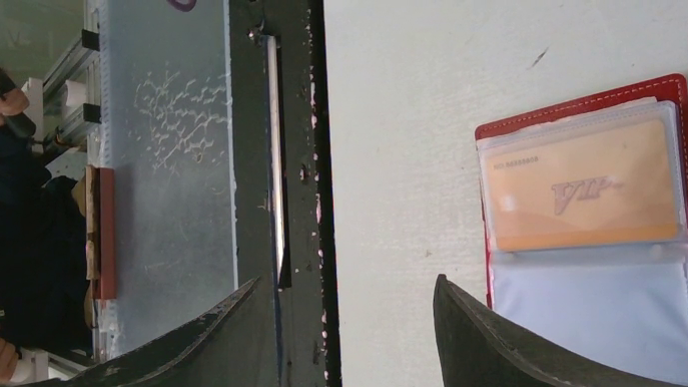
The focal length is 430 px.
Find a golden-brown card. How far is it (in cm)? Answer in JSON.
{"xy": [582, 192], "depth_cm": 21.7}
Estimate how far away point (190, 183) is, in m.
0.503
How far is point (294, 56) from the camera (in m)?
0.382
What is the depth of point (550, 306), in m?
0.230
